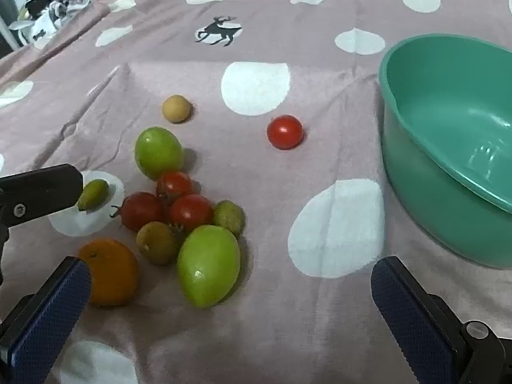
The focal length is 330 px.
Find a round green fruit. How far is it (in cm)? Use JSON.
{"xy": [158, 152], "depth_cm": 24.0}
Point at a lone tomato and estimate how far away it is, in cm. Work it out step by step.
Position in the image: (284, 130)
Endpoints: (272, 120), (298, 146)
Size in pixels = √((298 − 272)² + (146 − 120)²) = 37 px
Real size ≈ 3.0 cm
Distance from the camera = focal length × real size / size in pixels = 330 × 3.0 / 37 = 26.8 cm
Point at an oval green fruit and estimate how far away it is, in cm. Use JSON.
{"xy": [208, 265], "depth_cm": 17.3}
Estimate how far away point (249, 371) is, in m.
0.13
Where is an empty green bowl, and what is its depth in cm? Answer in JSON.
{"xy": [499, 165], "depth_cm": 22.1}
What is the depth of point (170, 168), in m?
0.25
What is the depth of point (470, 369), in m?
0.05
